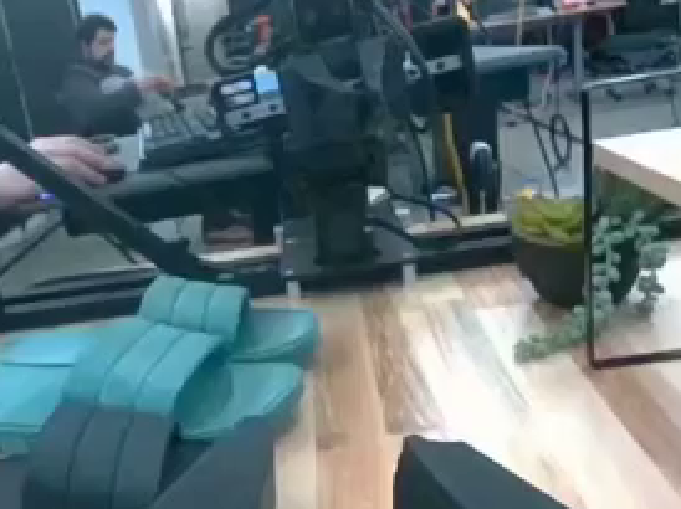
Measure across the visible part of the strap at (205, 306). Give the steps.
Physical size ≈ 7.6 cm
Edge pixels: (147, 291), (243, 316)
Size in the image = √((243 - 147)² + (316 - 291)²) = 99 px
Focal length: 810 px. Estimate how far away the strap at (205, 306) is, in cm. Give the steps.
Distance = focal length · physical size / size in the image = 810 · 7.6 / 99 = 62.2 cm
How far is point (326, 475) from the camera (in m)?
0.459
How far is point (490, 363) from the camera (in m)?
0.559
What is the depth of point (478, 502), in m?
0.078
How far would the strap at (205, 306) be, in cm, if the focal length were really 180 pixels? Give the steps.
Distance = focal length · physical size / size in the image = 180 · 7.6 / 99 = 13.8 cm
